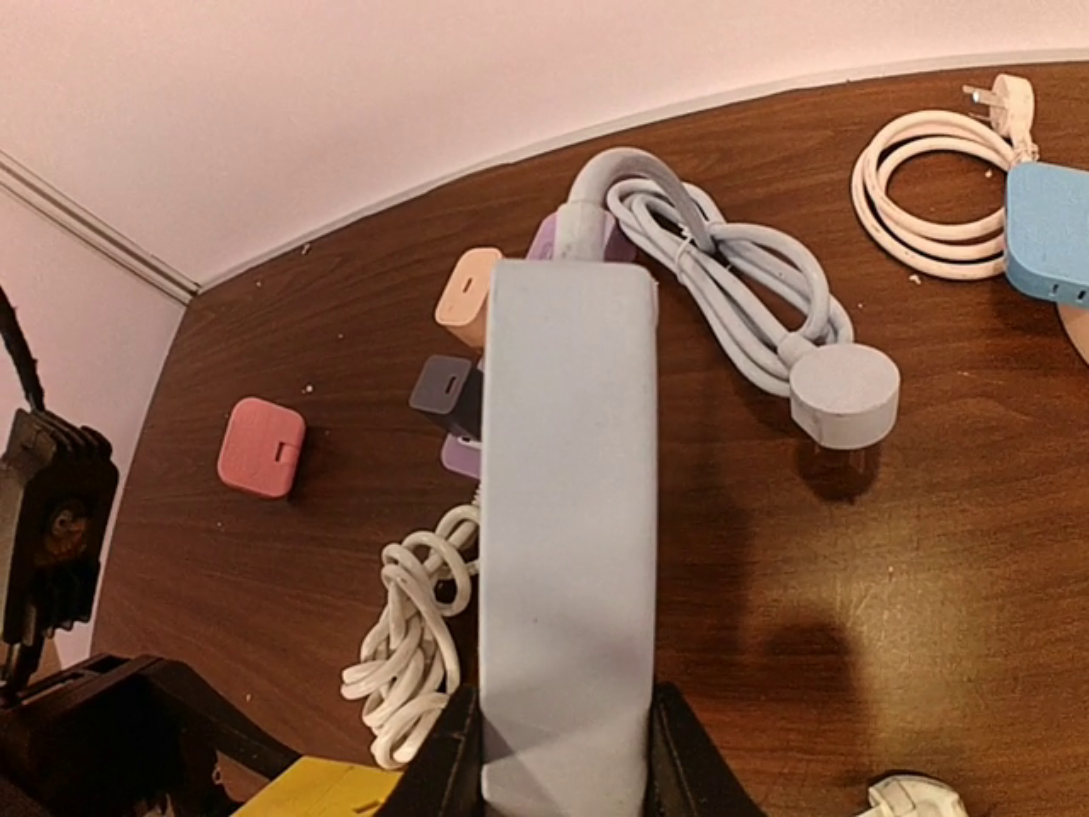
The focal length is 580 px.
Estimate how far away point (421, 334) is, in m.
0.383
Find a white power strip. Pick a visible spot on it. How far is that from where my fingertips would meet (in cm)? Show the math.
Where the fingertips would meet: at (562, 714), depth ≈ 9.2 cm
White power strip: at (569, 502), depth ≈ 8.4 cm
Ahead = object depth - fingertip depth = 8.4 - 9.2 = -0.8 cm
Right of the fingertips ≈ 0.1 cm
Down from the fingertips ≈ -4.0 cm
Total distance = sqrt(ahead^2 + right^2 + down^2) = sqrt((-0.8)^2 + 0.1^2 + (-4.0)^2) = 4.1 cm
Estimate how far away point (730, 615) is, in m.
0.221
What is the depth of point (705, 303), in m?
0.244
